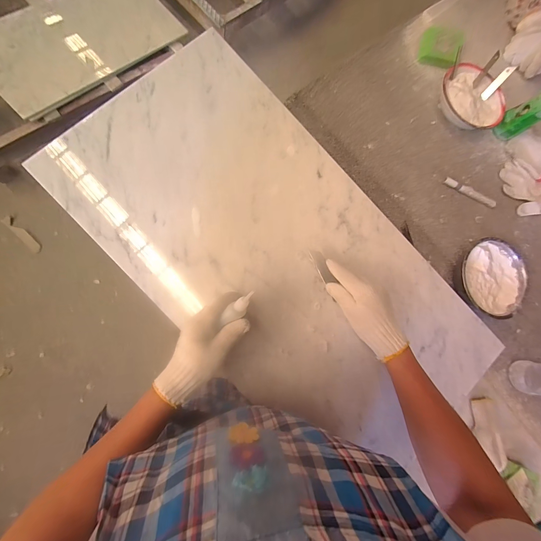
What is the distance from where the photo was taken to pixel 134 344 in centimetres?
110.8

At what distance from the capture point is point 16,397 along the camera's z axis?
94.8 cm

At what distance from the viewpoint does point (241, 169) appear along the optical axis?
43.2 cm

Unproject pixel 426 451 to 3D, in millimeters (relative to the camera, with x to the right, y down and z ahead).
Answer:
(200, 232, 327)

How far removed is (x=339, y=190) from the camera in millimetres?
464

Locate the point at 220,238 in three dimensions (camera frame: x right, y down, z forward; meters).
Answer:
(-0.083, -0.052, 0.422)

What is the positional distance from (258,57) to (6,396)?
2.052 metres

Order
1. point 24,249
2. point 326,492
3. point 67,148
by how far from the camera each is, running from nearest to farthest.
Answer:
point 326,492 → point 67,148 → point 24,249

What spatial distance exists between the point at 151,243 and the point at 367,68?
61.8cm

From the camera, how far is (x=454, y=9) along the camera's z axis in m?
0.667

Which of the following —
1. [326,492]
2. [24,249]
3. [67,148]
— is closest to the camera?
[326,492]

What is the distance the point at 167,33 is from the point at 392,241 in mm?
1380

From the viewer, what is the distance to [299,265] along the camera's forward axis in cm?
43.9

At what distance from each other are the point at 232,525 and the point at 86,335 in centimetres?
115.5

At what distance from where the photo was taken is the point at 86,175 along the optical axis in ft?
1.334

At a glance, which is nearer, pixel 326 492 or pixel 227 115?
pixel 326 492

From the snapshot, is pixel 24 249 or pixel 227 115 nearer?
pixel 227 115

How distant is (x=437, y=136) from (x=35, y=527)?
0.908 m

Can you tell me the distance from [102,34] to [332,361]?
5.023ft

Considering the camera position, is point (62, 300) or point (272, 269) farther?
point (62, 300)

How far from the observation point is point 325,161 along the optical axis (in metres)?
0.464

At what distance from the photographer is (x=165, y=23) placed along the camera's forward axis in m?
1.140

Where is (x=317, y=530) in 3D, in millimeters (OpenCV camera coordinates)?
(28, 157, 154)
